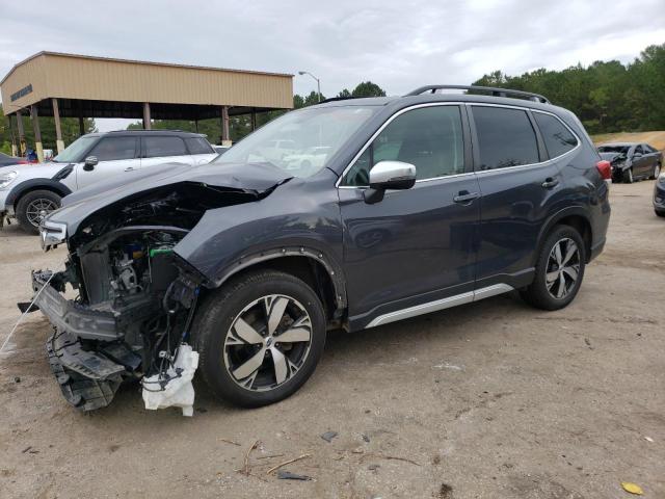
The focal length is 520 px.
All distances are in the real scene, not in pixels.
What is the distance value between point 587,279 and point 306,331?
421 cm

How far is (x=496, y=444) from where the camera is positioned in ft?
9.10

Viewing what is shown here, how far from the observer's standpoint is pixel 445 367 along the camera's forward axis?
3701mm

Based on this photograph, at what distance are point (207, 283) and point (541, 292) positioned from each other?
3166mm

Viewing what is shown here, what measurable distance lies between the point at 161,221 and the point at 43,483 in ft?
5.30

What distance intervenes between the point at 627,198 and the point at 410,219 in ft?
46.4

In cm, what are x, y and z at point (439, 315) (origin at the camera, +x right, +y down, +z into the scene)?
(98, 60, 477)

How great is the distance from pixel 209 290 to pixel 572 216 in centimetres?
344

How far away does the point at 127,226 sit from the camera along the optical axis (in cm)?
331

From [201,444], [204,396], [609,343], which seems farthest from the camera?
[609,343]

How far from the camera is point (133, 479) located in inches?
100

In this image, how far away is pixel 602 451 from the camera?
2699 millimetres

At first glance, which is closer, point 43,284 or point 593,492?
point 593,492

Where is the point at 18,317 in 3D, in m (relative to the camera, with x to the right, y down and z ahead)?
(-2.91, 0.63, 4.82)

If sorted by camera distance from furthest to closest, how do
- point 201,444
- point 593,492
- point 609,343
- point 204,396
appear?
point 609,343 > point 204,396 > point 201,444 > point 593,492

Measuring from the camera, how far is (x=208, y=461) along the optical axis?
8.77 feet

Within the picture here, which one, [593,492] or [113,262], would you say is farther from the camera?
[113,262]

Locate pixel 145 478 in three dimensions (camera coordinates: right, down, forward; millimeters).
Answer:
(-913, 1122, 2547)

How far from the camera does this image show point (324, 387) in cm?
342

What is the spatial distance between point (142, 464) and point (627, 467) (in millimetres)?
2431

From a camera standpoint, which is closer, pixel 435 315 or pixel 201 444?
pixel 201 444

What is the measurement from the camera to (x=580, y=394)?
330cm

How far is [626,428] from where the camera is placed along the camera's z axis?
9.53 ft
